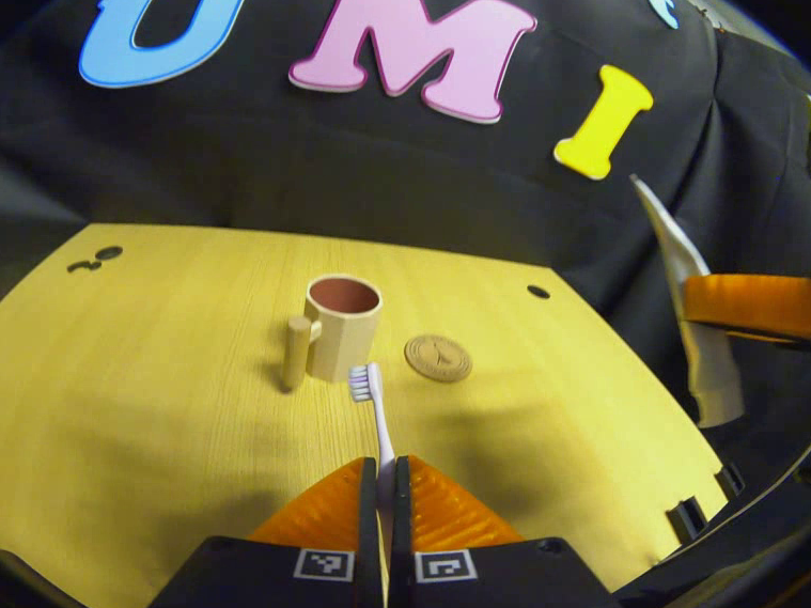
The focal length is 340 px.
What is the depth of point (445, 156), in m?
0.535
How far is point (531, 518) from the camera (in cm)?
24.0
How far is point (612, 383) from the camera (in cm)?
45.4
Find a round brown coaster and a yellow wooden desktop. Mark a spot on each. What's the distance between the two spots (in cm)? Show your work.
Round brown coaster: pixel (438, 358), depth ≈ 41.3 cm
Yellow wooden desktop: pixel (134, 421), depth ≈ 22.8 cm
Difference across the image ≈ 29.2 cm
Depth difference = 41.3 - 22.8 = 18.5 cm
Straight-line distance = √(difference across the image² + depth difference²) = √(29.2² + 18.5²) = 34.6 cm
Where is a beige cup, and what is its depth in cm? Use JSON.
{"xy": [343, 325], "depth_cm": 29.4}
